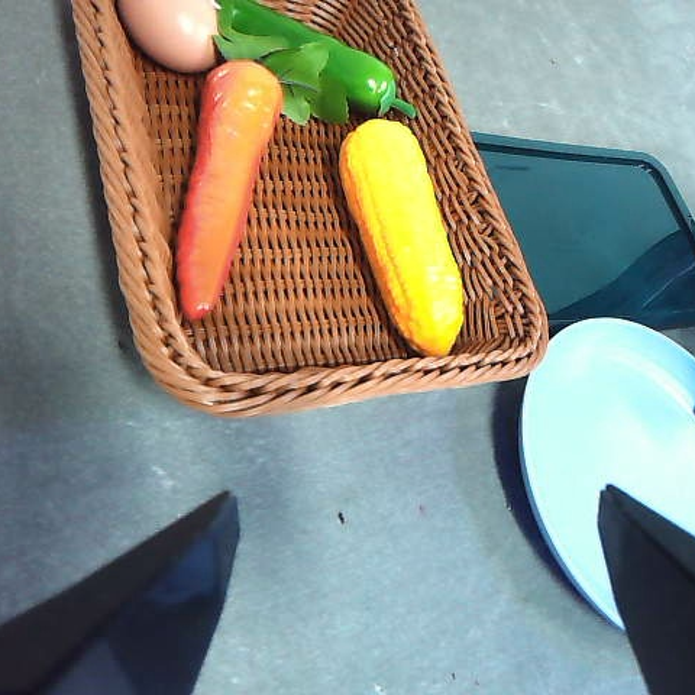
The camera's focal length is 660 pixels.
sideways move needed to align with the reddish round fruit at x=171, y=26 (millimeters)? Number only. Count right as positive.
-128
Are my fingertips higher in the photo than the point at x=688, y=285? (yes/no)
No
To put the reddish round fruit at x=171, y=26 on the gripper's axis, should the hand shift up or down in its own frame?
up
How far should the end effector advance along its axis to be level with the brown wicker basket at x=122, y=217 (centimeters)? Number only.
14.9
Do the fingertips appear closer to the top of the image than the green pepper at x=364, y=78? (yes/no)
No
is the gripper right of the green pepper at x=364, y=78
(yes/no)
Yes
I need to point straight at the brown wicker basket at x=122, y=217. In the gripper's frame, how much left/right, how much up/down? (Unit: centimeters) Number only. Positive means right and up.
(-11.5, 2.9)
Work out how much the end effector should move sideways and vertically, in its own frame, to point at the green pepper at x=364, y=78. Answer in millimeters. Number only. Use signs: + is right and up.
(-33, 83)
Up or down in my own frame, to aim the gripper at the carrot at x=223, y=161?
up
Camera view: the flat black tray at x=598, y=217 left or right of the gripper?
right
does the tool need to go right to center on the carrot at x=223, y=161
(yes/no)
No
